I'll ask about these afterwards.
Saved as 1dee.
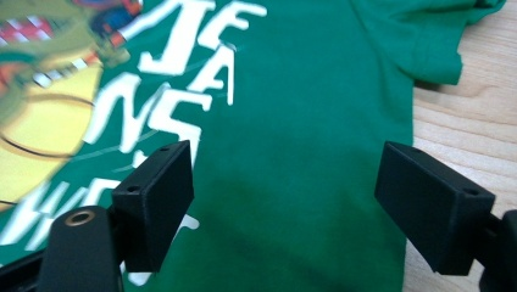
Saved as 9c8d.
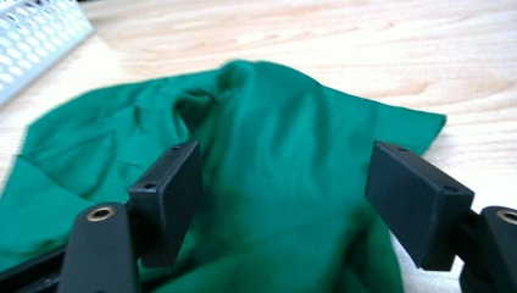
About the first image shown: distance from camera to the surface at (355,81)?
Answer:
Close to 14.2 cm.
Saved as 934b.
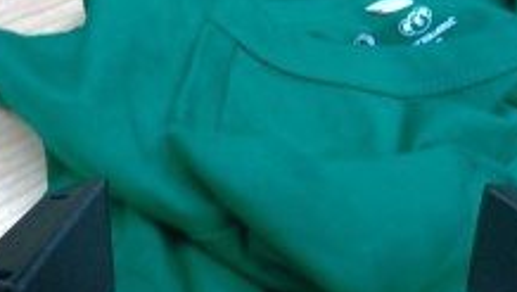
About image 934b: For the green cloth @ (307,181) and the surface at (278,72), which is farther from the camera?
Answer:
The surface at (278,72) is more distant.
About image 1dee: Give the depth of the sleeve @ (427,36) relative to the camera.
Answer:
Approximately 15.2 cm.
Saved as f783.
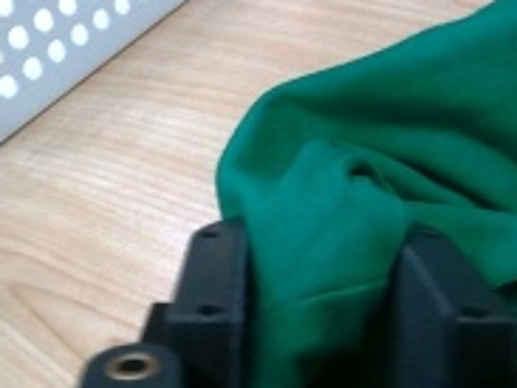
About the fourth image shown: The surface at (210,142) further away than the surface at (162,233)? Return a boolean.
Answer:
true
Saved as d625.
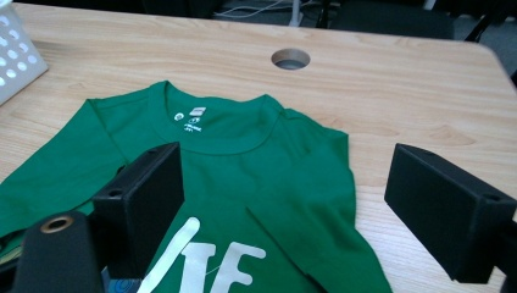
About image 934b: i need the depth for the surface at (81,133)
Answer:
Its depth is about 13.9 cm.
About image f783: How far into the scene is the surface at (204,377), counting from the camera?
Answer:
The camera is 7.1 cm from the surface at (204,377).
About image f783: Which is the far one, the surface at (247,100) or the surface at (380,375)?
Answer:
The farther one is the surface at (247,100).
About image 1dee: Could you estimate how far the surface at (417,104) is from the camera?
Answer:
I'd estimate 13.7 cm.
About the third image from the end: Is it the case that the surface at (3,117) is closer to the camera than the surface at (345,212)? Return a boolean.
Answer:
false
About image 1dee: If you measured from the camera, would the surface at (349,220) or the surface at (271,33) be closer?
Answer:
The surface at (349,220), by the look of it.
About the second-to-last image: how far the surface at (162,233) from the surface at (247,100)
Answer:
Looks like 8.0 cm.
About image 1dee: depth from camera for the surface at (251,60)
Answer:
15.1 cm, roughly.
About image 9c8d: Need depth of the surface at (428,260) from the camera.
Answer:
Somewhere near 7.1 cm.
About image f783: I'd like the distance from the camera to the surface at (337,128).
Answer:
Somewhere near 10.7 cm.
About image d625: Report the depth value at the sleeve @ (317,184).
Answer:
That's 21.4 cm.
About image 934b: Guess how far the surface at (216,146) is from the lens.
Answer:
Its depth is about 13.1 cm.
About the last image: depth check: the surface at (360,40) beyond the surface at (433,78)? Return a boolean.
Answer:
true
